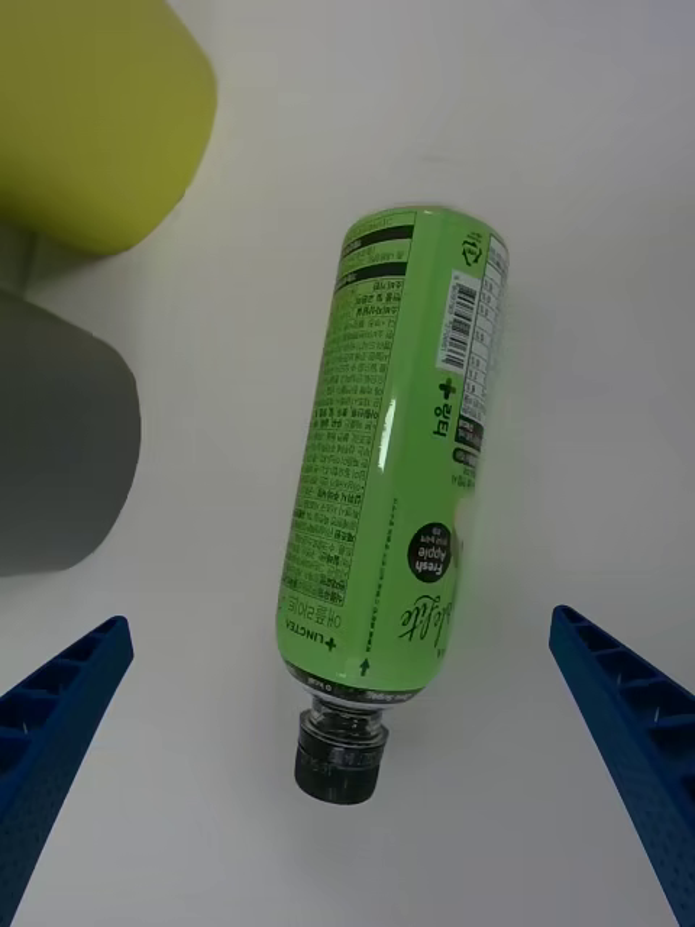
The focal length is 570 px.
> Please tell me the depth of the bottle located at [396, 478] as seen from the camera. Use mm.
181
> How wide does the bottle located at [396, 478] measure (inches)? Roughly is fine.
2
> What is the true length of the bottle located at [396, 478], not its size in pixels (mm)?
204
